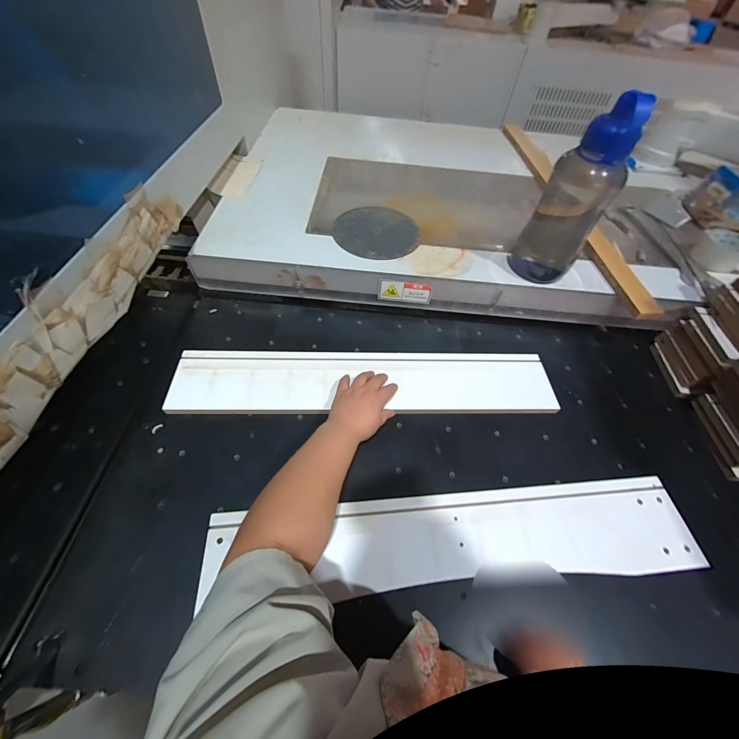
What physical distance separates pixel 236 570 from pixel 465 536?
304 millimetres

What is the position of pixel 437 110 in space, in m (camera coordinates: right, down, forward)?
(0.402, -1.532, 1.912)

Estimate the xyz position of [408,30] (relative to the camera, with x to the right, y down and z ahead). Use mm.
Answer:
(199, -1726, 1643)

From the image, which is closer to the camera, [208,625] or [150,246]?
[208,625]

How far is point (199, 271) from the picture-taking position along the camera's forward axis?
0.616m

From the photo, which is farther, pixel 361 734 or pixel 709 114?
pixel 709 114

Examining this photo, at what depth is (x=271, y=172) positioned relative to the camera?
74.6 cm

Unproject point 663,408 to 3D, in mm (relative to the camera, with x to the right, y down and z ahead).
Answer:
(537, 71, 589)

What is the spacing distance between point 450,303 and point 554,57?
202.4 cm

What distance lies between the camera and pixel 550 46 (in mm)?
1652

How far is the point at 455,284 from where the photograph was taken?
59.6 centimetres

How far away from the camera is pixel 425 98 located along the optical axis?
186.9cm

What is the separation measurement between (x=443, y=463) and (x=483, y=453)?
0.071 m

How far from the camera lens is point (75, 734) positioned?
0.410 m

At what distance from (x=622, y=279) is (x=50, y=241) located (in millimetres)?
1073

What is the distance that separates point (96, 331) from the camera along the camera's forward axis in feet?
1.360

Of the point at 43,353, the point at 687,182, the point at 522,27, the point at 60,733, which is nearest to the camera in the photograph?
the point at 43,353

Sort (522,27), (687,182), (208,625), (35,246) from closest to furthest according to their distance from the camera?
(208,625) → (35,246) → (687,182) → (522,27)

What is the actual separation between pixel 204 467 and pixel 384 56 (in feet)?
7.308

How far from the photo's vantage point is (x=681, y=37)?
1.700m

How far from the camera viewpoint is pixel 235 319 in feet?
2.136

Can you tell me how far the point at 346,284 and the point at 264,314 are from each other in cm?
18.7
